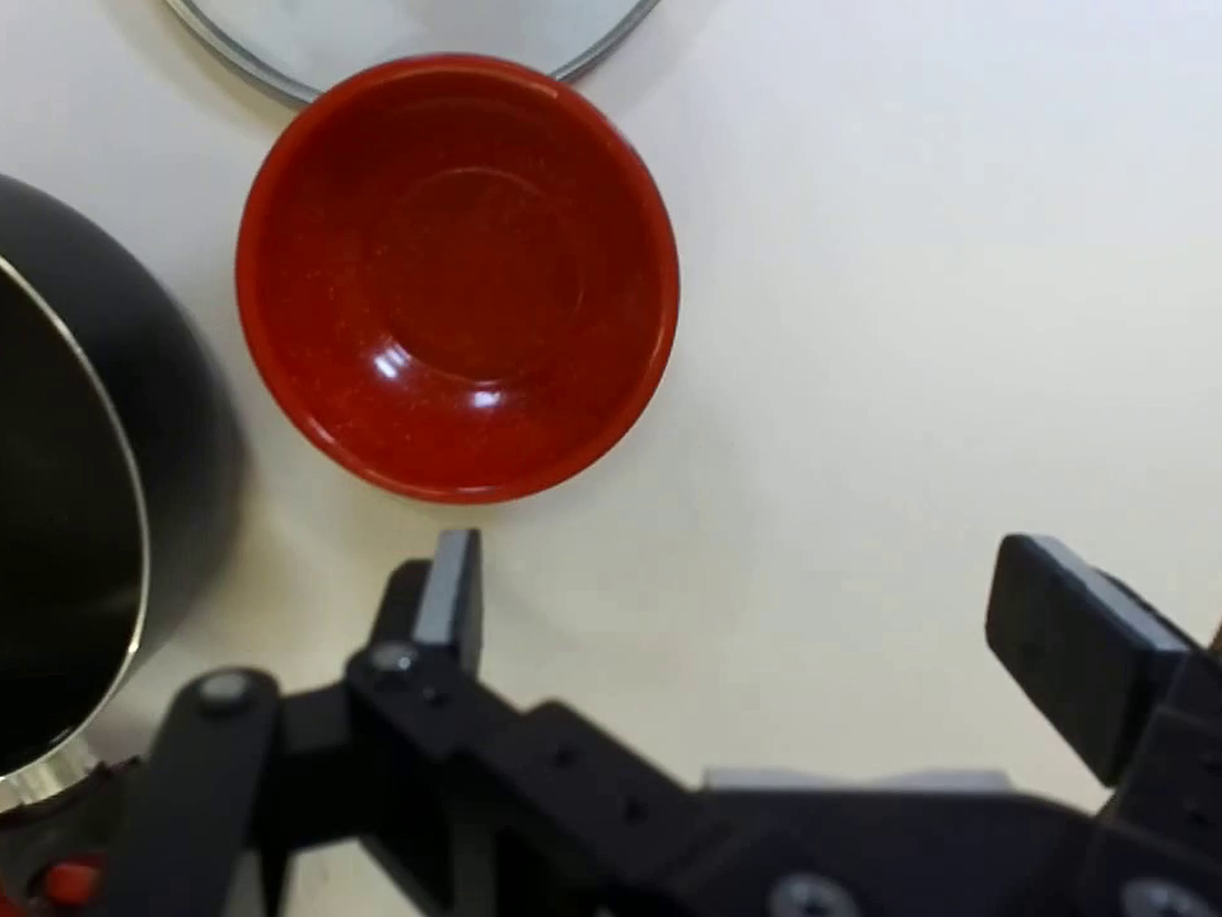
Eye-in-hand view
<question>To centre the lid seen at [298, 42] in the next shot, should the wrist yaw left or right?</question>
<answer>Left.</answer>
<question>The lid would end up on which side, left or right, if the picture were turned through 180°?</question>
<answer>Right.</answer>
